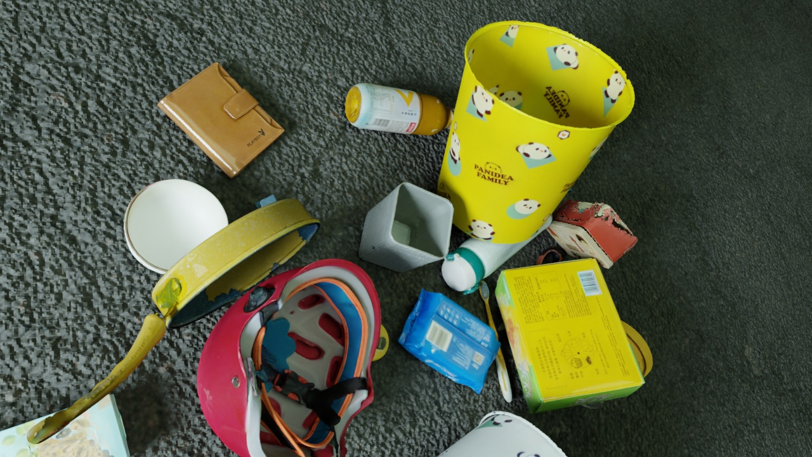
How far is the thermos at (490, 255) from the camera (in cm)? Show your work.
Edge pixels: (462, 291), (550, 216)
Real span across the line of sight ≈ 18.6 cm
Span in pixels = √((550 − 462)² + (291 − 216)²) = 116 px
Focal length ≈ 580 px
Distance = focal length × real span ÷ span in pixels = 580 × 18.6 ÷ 116 = 93.0 cm
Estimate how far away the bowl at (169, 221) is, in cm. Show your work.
Edge pixels: (132, 254), (212, 193)
Real span across the line of sight ≈ 11.9 cm
Span in pixels = √((212 − 132)² + (254 − 193)²) = 101 px
Distance = focal length × real span ÷ span in pixels = 580 × 11.9 ÷ 101 = 68.3 cm
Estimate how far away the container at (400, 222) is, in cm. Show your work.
Edge pixels: (362, 228), (451, 228)
Real span across the line of sight ≈ 12.6 cm
Span in pixels = 451 − 362 = 89 px
Distance = focal length × real span ÷ span in pixels = 580 × 12.6 ÷ 89 = 82.1 cm
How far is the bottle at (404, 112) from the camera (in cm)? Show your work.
Edge pixels: (344, 103), (451, 117)
Real span across the line of sight ≈ 17.0 cm
Span in pixels = √((451 − 344)² + (117 − 103)²) = 108 px
Distance = focal length × real span ÷ span in pixels = 580 × 17.0 ÷ 108 = 91.3 cm
